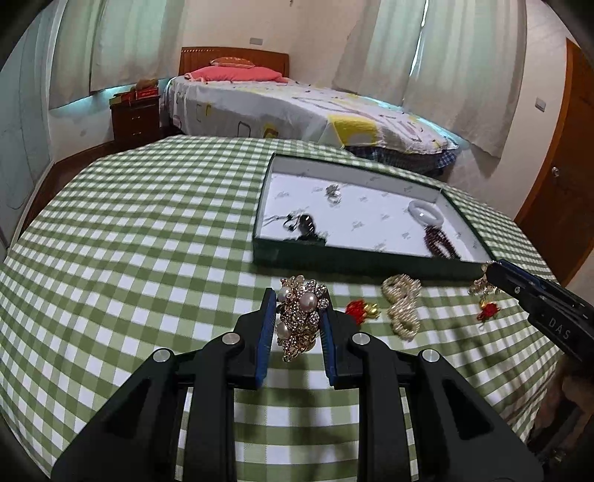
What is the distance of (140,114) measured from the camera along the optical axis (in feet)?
4.53

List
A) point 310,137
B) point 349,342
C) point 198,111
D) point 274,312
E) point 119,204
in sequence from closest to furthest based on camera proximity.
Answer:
1. point 349,342
2. point 274,312
3. point 119,204
4. point 310,137
5. point 198,111

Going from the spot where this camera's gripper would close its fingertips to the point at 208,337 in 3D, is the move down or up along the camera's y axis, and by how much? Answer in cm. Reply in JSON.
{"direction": "down", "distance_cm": 3.8}

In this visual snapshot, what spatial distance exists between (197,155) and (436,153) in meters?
1.35

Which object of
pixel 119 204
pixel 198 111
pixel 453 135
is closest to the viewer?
pixel 119 204

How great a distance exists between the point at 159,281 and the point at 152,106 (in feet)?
6.67

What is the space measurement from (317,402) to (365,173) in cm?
34.6

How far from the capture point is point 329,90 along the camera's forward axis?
5.770 ft

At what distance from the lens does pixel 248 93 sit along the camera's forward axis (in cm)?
74.3

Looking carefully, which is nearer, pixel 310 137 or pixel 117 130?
pixel 310 137

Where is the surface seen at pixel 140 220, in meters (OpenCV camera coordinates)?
(-0.192, -0.023, 0.230)

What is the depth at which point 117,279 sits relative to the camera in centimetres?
16.5

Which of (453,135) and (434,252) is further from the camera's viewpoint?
(453,135)

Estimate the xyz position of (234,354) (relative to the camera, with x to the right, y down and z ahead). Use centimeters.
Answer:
(-2.3, 4.1, 7.2)

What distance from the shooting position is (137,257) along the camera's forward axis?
0.19 metres

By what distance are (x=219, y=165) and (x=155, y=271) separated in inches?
9.47

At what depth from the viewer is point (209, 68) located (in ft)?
5.08

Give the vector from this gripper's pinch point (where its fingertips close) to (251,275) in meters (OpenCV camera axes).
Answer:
(-0.042, -0.002, 0.073)

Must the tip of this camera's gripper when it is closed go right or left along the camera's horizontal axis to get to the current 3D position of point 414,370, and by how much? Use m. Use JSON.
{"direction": "right", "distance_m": 0.041}

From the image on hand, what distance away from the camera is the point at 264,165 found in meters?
0.38

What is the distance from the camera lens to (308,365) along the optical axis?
149 mm

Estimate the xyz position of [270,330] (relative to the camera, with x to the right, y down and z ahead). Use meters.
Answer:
(-0.012, 0.038, 0.091)

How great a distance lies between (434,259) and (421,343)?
0.289 ft

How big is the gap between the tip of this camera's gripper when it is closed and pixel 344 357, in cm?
6.2

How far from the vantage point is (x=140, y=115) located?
4.548ft

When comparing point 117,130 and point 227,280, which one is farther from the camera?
point 117,130

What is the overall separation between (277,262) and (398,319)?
0.12 meters
